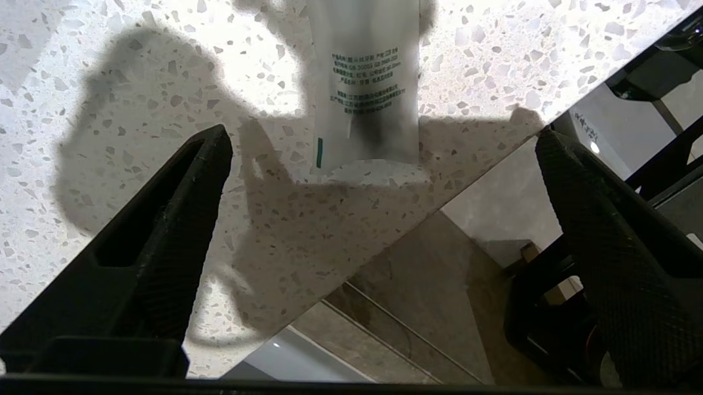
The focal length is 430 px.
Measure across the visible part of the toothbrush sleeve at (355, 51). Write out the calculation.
Physical size ≈ 3.1 cm
Edges: (314, 51), (418, 51)
Size in the image = 418 − 314 = 104 px
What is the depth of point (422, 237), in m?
0.973
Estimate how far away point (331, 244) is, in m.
0.170
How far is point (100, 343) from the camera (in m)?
0.060
